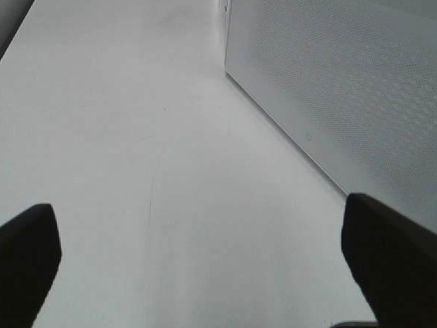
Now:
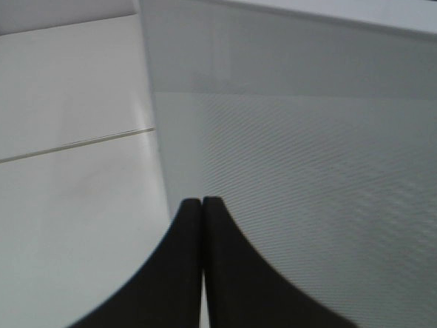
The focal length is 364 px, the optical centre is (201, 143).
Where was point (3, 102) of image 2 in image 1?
out of view
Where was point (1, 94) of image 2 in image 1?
out of view
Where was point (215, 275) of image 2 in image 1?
on the gripper
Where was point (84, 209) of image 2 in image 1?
[165, 36]
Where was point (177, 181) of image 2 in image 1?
[236, 16]
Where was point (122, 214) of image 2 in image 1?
[190, 45]
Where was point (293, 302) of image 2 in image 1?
on the gripper
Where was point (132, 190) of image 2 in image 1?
[199, 32]
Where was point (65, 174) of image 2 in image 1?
[154, 10]
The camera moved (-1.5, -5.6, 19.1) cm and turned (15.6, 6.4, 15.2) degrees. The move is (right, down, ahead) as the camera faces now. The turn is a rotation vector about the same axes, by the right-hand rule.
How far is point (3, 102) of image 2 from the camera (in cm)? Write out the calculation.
Same point in image 1: out of view, so can't triangulate
Estimated depth ≈ 67.1 cm
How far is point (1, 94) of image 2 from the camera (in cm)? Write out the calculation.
Same point in image 1: out of view, so can't triangulate
Estimated depth ≈ 70.1 cm
